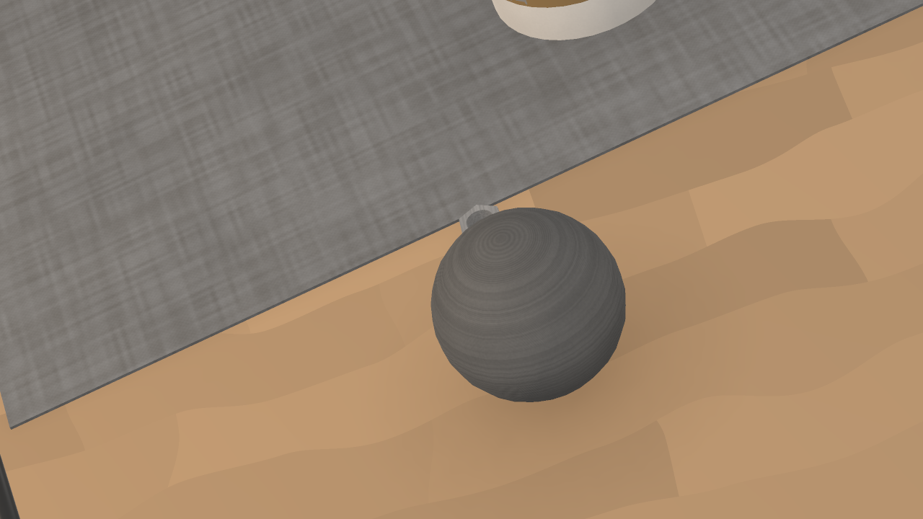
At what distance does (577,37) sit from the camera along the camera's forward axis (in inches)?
34.28

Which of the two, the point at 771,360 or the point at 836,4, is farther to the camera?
the point at 836,4

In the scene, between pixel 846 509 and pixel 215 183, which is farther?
pixel 215 183

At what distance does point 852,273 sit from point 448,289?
12.2cm

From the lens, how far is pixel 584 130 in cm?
83.9

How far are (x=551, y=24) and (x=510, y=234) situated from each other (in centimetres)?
15.3

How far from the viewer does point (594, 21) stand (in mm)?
866

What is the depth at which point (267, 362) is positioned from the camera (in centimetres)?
81.1

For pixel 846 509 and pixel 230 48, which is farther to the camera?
pixel 230 48

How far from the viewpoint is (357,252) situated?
83.2 cm

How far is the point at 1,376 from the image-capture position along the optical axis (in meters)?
0.842

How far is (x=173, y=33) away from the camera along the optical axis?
941 mm

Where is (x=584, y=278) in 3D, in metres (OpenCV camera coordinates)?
(0.035, 0.005, 0.731)

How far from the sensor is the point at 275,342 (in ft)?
2.678

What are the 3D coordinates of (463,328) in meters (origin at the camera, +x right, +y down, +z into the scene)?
(0.001, 0.020, 0.733)

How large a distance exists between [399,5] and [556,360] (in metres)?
0.222

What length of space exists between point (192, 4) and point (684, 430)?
301 mm
